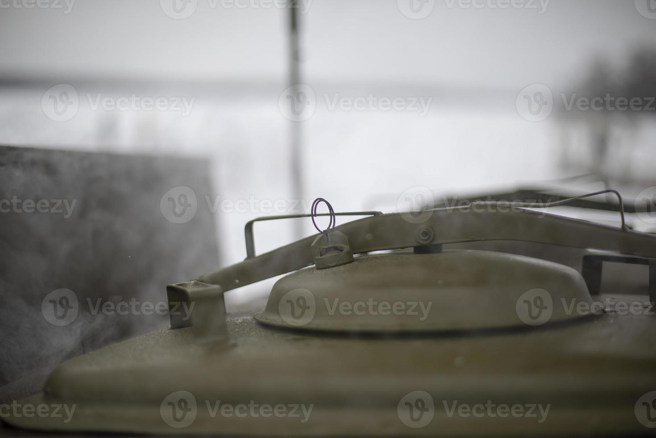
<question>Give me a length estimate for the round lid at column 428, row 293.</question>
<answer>22.0 cm</answer>
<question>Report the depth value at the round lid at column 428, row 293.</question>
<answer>34.6 cm</answer>
